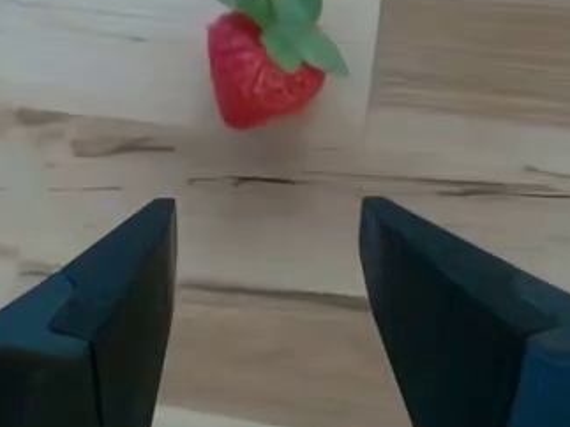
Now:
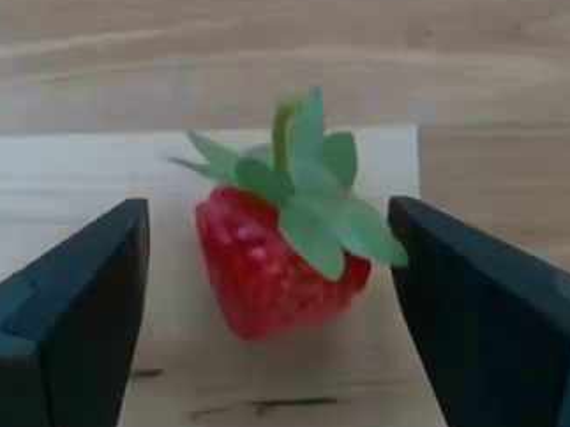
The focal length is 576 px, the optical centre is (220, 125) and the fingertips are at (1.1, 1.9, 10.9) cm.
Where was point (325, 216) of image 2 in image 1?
[295, 40]
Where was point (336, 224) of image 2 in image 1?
[301, 46]
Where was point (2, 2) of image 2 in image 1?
out of view
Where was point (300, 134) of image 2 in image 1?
out of view
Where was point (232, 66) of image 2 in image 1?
out of view
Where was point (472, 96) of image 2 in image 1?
out of view
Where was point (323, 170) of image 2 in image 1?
[300, 8]
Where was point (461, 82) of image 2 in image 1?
out of view
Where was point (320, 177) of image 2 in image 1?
[297, 12]
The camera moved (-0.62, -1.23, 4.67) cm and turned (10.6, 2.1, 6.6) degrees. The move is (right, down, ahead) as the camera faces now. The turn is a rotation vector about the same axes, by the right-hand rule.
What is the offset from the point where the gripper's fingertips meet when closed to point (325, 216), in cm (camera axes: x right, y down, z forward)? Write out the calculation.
In image 1: (295, 40)
Lens distortion: small
Corrected for the turn = (295, 40) rotated by (-10.6, -2.1, -6.6) degrees = (269, 140)
Parallax in y = 140 - 216 = -76 px
Pixels from centre = 140 - 125 = 15 px
Depth = (focal length · move down - pixels from centre · move ahead) / parallax = (576 · (-1.23) - 15 · 4.67) / (-76) = (-708.48 - 70.05) / (-76) = -778.53 / (-76) = 10.2 cm
Right of the camera = (x - centre x) · depth / focal length = (325 - 220) · 10.2 / 576 = 1.9 cm
Down from the camera = (y - centre y) · depth / focal length = (216 - 125) · 10.2 / 576 = 1.6 cm
Offset = (right, down, depth) - fingertips = (1.9, 1.6, 10.2) - (1.1, 1.9, 10.9) = (0.8, -0.3, -0.7) cm
Between the fingers? yes
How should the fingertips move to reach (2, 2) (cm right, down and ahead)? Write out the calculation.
In image 1: out of view, so can't triangulate
Depth by eye ≈ 13.8 cm
Right of the camera = (x - centre x) · depth / focal length = (2 - 220) · 13.8 / 576 = -5.2 cm
Down from the camera = (y - centre y) · depth / focal length = (2 - 125) · 13.8 / 576 = -2.9 cm
Offset = (right, down, depth) - fingertips = (-5.2, -2.9, 13.8) - (1.1, 1.9, 10.9) = (-6.3, -4.8, 2.9) cm
Between the fingers? no
